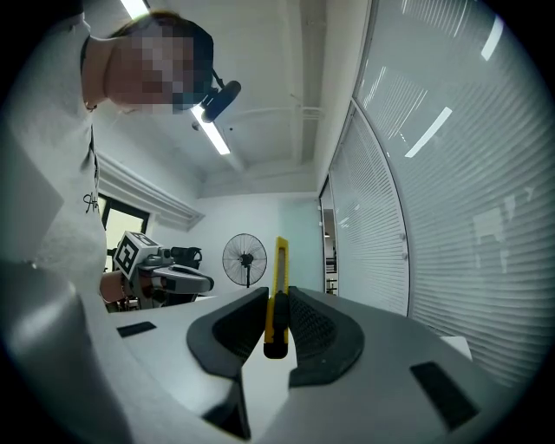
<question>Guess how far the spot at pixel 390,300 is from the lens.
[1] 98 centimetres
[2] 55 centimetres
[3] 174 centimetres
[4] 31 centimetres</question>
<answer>2</answer>
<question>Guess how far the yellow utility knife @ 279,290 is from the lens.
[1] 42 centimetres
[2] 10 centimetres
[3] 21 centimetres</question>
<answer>2</answer>
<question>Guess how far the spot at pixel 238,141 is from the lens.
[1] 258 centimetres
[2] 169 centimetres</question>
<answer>1</answer>
